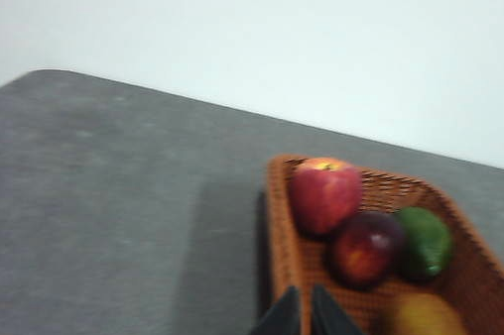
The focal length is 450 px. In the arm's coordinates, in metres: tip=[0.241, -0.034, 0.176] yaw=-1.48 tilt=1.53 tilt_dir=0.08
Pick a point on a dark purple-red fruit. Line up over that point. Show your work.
Dark purple-red fruit: pixel (365, 247)
Where the gripper would land: below the picture
Offset right in the picture: about 0.070 m
Offset up in the picture: about 0.205 m
Picture right, in the arm's axes = (cos(yaw), sin(yaw)) = (cos(-1.48), sin(-1.48)) = (0.091, -0.996)
Picture up, in the arm's axes = (-sin(yaw), cos(yaw)) = (0.996, 0.091)
Move = offset right * picture right + offset up * picture up = 0.070 * (0.091, -0.996) + 0.205 * (0.996, 0.091) = (0.211, -0.051) m
Target = tip + move = (0.241, -0.034) + (0.211, -0.051) = (0.452, -0.085) m
Distance to move = sqrt(0.211^2 + (-0.051)^2) = 0.217 m
Already lined up (within 0.02 m)? 0.217 >= 0.02, so no
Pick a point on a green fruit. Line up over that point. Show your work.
Green fruit: pixel (424, 241)
Where the gripper would land: below the picture
Offset right in the picture: about 0.126 m
Offset up in the picture: about 0.235 m
Picture right, in the arm's axes = (cos(yaw), sin(yaw)) = (cos(-1.48), sin(-1.48)) = (0.091, -0.996)
Picture up, in the arm's axes = (-sin(yaw), cos(yaw)) = (0.996, 0.091)
Move = offset right * picture right + offset up * picture up = 0.126 * (0.091, -0.996) + 0.235 * (0.996, 0.091) = (0.246, -0.104) m
Target = tip + move = (0.241, -0.034) + (0.246, -0.104) = (0.487, -0.138) m
Distance to move = sqrt(0.246^2 + (-0.104)^2) = 0.267 m
Already lined up (within 0.02 m)? 0.267 >= 0.02, so no
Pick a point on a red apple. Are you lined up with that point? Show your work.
Red apple: pixel (324, 194)
Where the gripper would land: below the picture
Offset right in the picture: about 0.036 m
Offset up in the picture: about 0.258 m
Picture right, in the arm's axes = (cos(yaw), sin(yaw)) = (cos(-1.48), sin(-1.48)) = (0.091, -0.996)
Picture up, in the arm's axes = (-sin(yaw), cos(yaw)) = (0.996, 0.091)
Move = offset right * picture right + offset up * picture up = 0.036 * (0.091, -0.996) + 0.258 * (0.996, 0.091) = (0.260, -0.012) m
Target = tip + move = (0.241, -0.034) + (0.260, -0.012) = (0.501, -0.046) m
Distance to move = sqrt(0.260^2 + (-0.012)^2) = 0.260 m
Lined up (within 0.02 m)? 0.260 >= 0.02, so no
